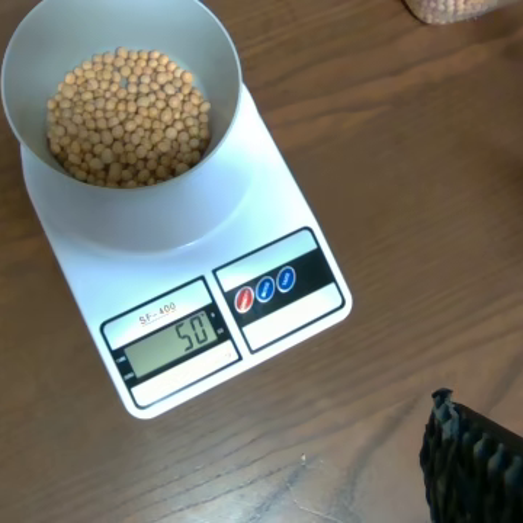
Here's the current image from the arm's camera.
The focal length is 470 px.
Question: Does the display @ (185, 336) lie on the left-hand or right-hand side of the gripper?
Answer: I'm going with left.

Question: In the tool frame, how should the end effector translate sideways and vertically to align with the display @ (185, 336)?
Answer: To center the display @ (185, 336) on the tool axis, the gripper moves 1.2 centimeters to the left and 9.0 centimeters down.

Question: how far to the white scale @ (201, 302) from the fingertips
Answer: roughly 18.6 centimeters

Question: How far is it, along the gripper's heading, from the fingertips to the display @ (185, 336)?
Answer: 16.0 centimeters.

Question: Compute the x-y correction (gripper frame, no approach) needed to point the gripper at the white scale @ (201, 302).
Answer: Go 0.3 centimeters to the left and 7.3 centimeters down.

